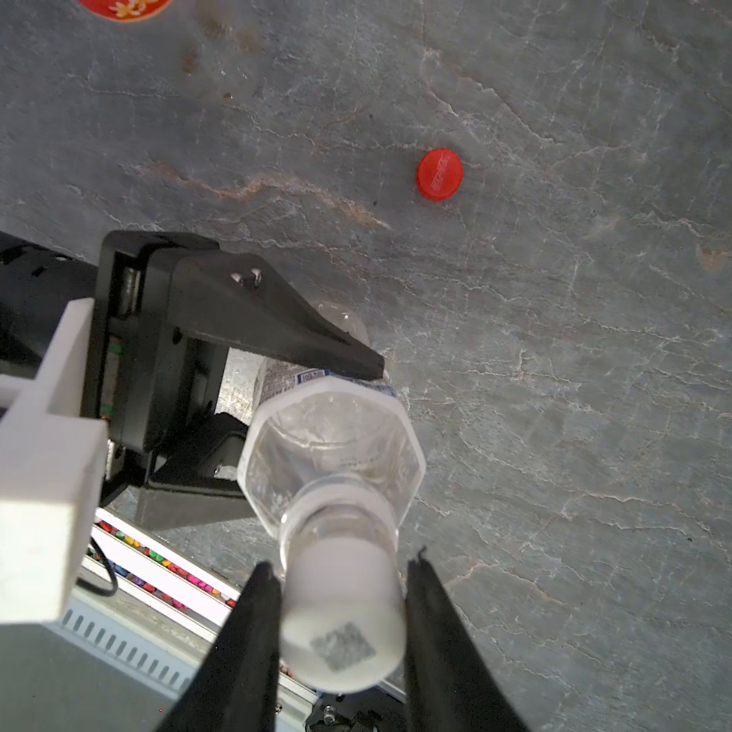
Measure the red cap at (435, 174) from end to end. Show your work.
True size ≈ 2.9 cm
Edge pixels: (416, 174), (462, 174)
Size in the image = 462 − 416 = 46 px
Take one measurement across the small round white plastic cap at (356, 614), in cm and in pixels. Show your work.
True size ≈ 2.5 cm
Edge pixels: (282, 614), (403, 614)
Size in the image = 403 − 282 = 121 px
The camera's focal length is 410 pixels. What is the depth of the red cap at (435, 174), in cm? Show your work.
Distance = focal length × true size ÷ size in the image = 410 × 2.9 ÷ 46 = 25.8 cm
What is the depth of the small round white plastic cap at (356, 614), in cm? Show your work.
Distance = focal length × true size ÷ size in the image = 410 × 2.5 ÷ 121 = 8.5 cm
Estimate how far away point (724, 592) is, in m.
0.325
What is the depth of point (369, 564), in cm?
9.1
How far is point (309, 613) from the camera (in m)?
0.085
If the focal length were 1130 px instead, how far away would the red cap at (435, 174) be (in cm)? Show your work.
Distance = focal length × true size ÷ size in the image = 1130 × 2.9 ÷ 46 = 71.2 cm
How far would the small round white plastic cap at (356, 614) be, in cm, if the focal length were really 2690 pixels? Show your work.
Distance = focal length × true size ÷ size in the image = 2690 × 2.5 ÷ 121 = 55.6 cm
